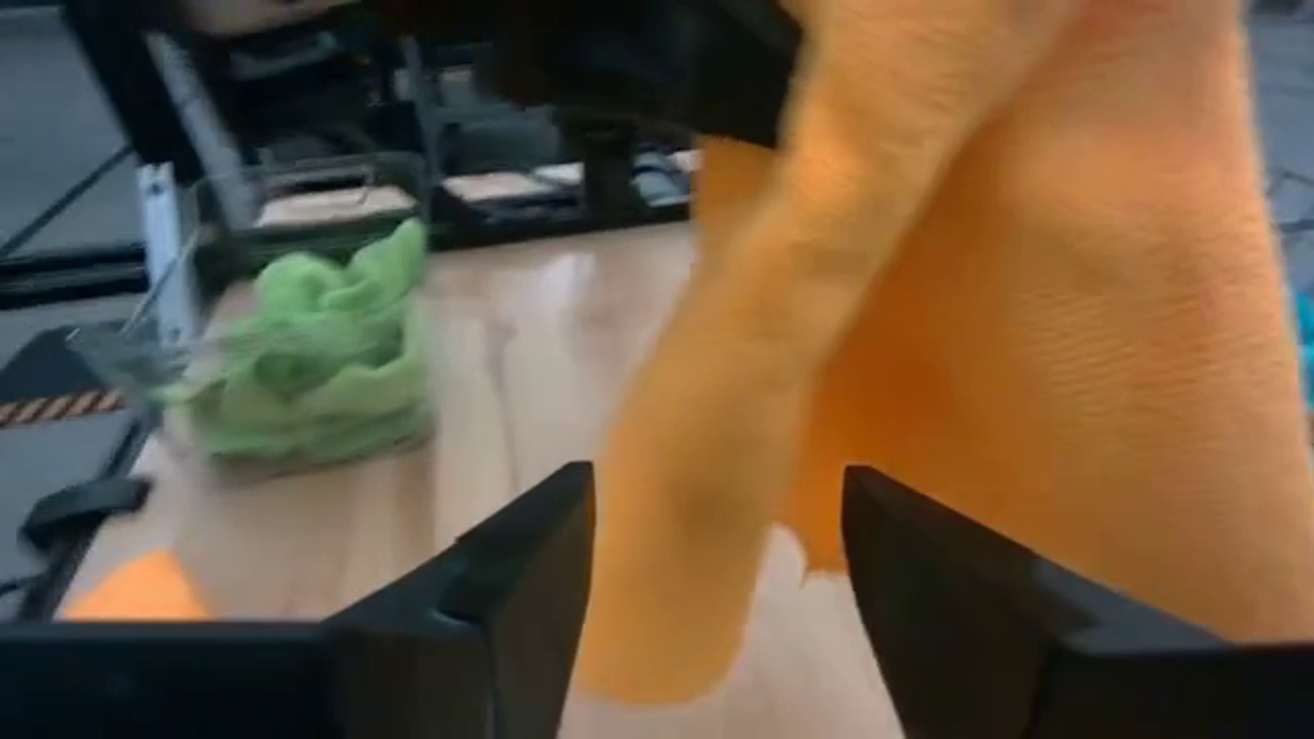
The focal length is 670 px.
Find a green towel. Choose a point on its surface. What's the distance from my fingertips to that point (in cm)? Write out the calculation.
Where the fingertips would meet: at (724, 486), depth ≈ 10.9 cm
Green towel: at (313, 397), depth ≈ 37.3 cm
Ahead = object depth - fingertip depth = 37.3 - 10.9 = 26.4 cm
Right of the fingertips ≈ -20.6 cm
Down from the fingertips ≈ -0.5 cm
Straight-line distance = sqrt(ahead^2 + right^2 + down^2) = sqrt(26.4^2 + (-20.6)^2 + (-0.5)^2) = 33.5 cm
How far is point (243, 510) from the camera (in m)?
0.377
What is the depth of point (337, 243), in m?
0.606
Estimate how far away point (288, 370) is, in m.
0.361
